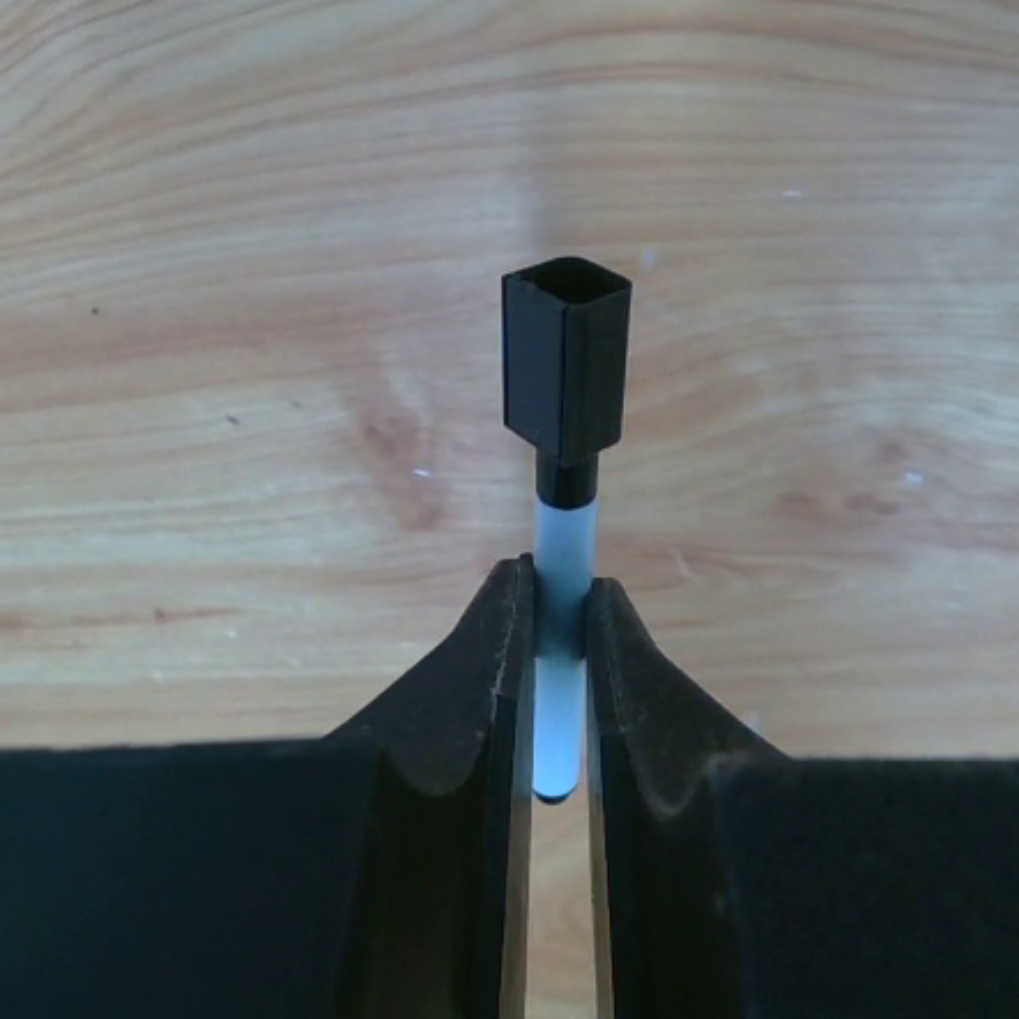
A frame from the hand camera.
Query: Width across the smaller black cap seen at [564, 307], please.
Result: 1.5 cm or so.
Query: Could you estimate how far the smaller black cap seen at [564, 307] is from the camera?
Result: Close to 10.5 cm.
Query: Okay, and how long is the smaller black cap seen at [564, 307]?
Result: Around 2.6 cm, longest side.
